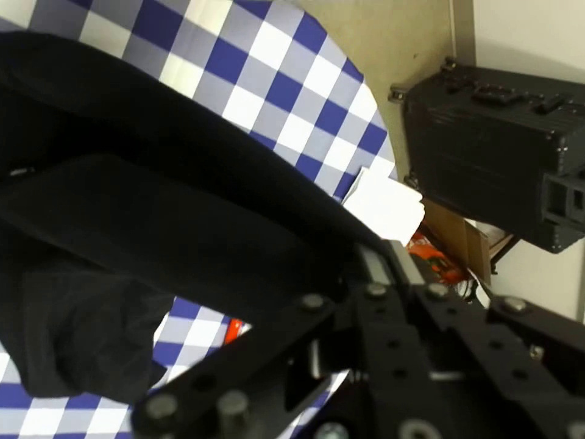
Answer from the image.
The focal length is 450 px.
The surface at x=344, y=199 — depth (centimeters)? Digits only.
70.5
What's the z-distance of the surface at x=172, y=352 from the camera (centimeters)? Digits only.
68.1
Find the depth of the surface at x=499, y=311. In centimeters, please. Digits only.
12.1
If I'm looking through this camera, how far away is the surface at x=209, y=99 (centimeters)? Digits only.
54.2
